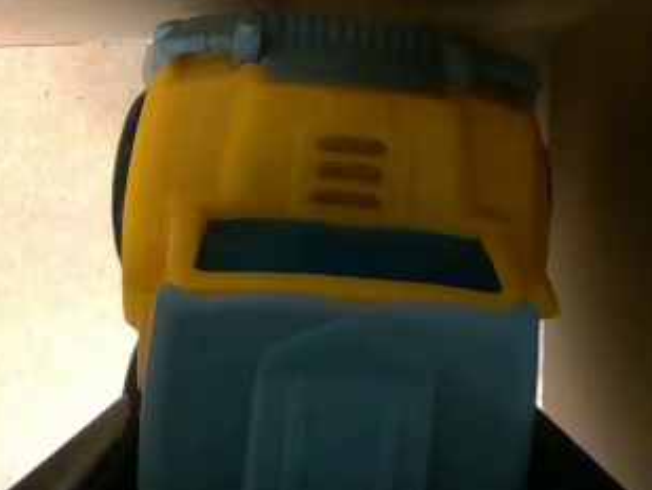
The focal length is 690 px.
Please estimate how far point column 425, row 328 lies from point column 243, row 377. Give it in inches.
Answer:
I get 0.8 in.
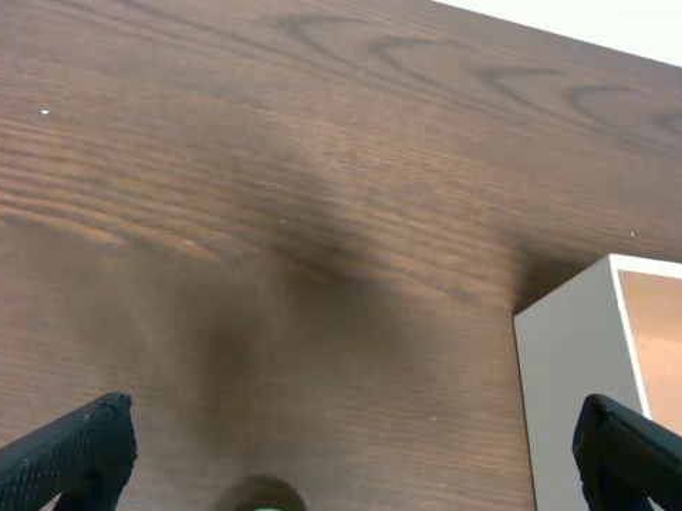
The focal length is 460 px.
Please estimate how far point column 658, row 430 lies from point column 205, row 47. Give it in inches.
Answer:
I get 16.3 in.
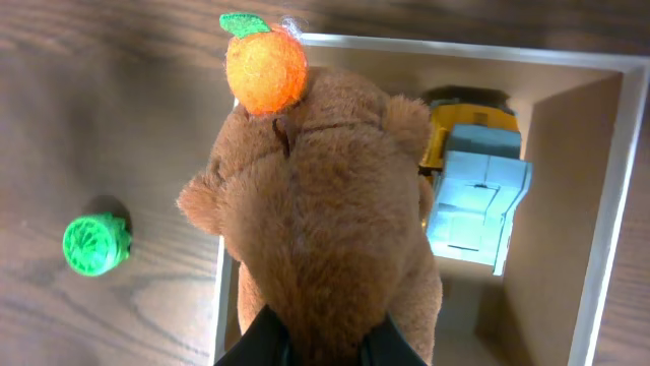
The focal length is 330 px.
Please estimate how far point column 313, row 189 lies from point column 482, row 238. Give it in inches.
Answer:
I get 6.0 in.
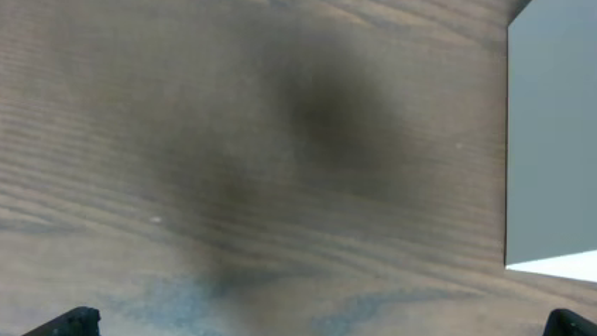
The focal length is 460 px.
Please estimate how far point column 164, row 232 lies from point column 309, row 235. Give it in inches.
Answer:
I get 3.5 in.
